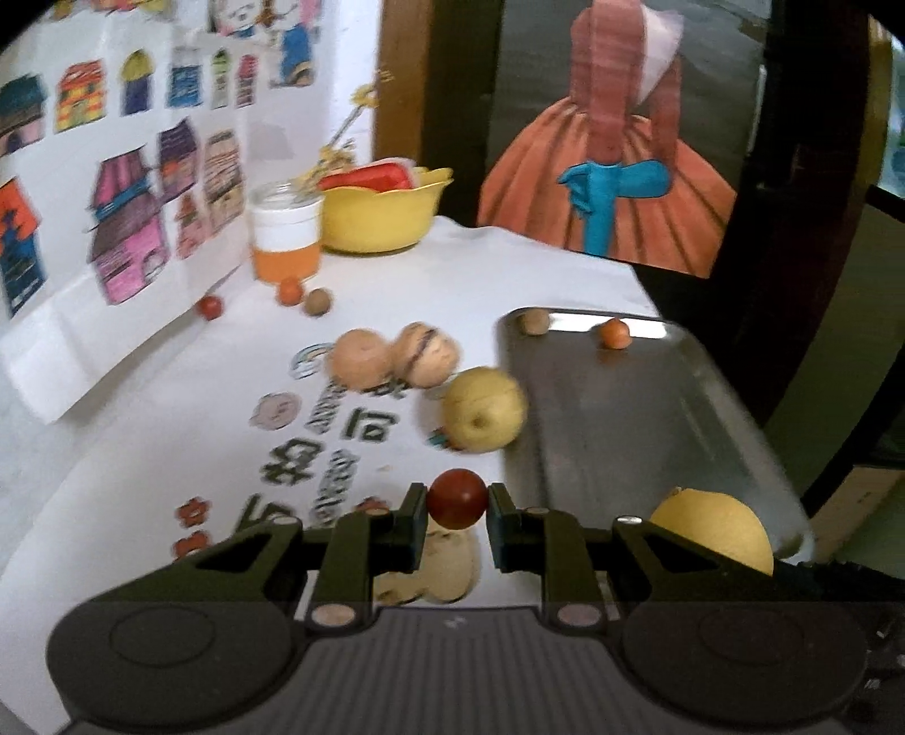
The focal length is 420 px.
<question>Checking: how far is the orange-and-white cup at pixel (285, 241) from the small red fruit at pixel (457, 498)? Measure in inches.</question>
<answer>14.8 in</answer>
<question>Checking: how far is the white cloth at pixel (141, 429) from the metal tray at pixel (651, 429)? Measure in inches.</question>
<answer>15.3 in</answer>
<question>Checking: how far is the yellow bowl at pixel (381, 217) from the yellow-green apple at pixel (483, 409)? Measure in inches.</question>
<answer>13.0 in</answer>
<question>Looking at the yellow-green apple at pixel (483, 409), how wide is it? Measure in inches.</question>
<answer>2.0 in</answer>
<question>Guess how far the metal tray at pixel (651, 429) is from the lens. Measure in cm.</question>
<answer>30.1 cm</answer>
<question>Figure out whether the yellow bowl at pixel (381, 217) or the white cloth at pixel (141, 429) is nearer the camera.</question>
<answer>the white cloth</answer>
